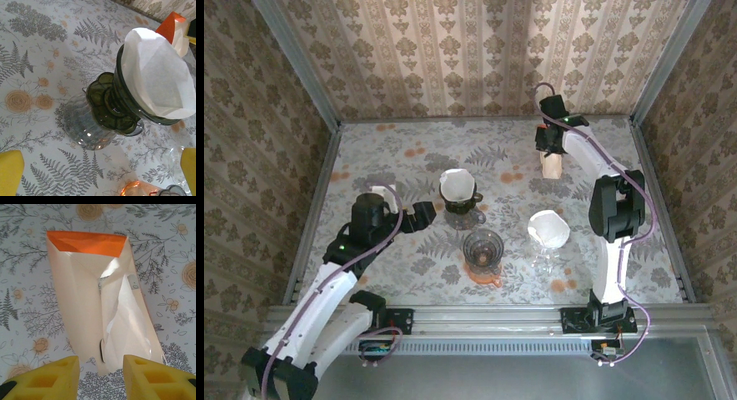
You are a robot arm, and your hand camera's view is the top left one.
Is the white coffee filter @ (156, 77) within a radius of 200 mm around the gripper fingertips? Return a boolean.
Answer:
True
